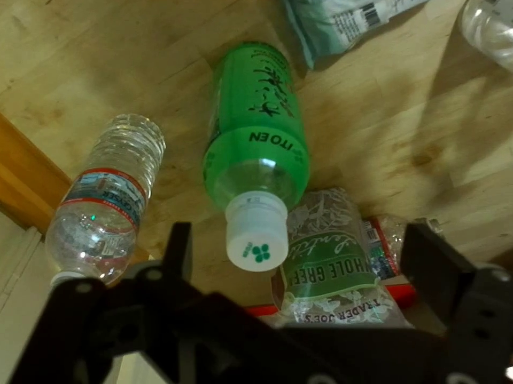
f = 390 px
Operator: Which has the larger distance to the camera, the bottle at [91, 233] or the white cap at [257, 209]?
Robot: The bottle.
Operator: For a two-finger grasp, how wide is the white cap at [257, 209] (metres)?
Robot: ~0.028 m.
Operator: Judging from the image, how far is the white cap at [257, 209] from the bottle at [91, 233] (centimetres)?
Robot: ~13.4 cm.
